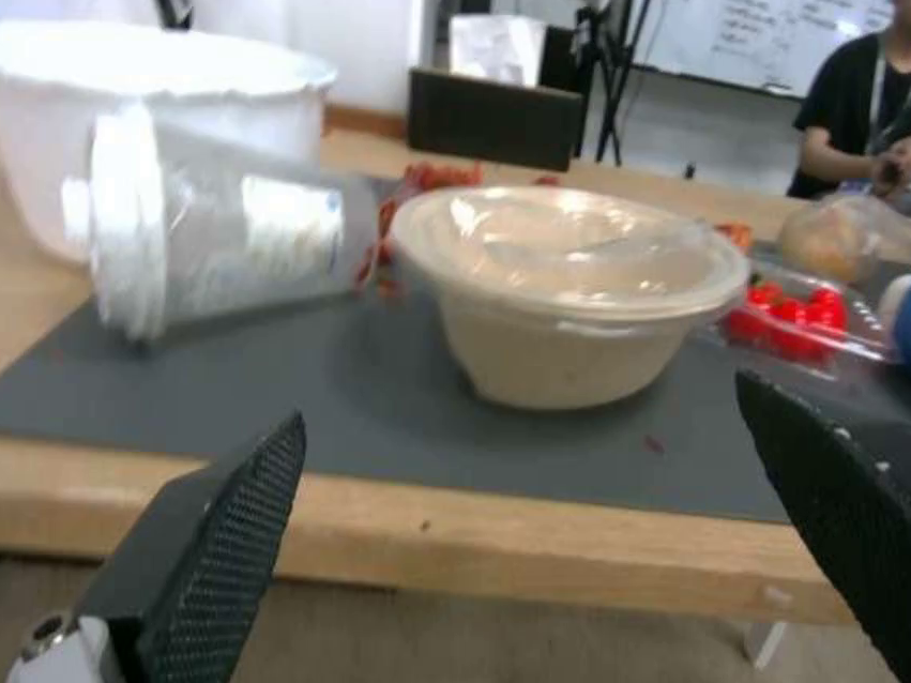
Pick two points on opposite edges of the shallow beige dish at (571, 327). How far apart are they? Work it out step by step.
Physical span ≈ 13.1 cm
Edge pixels: (568, 190), (573, 407)
Span in the image = √((573 - 568)² + (407 - 190)²) = 217 px
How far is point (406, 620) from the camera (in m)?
1.118
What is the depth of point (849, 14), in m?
2.470
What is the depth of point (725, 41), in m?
2.478
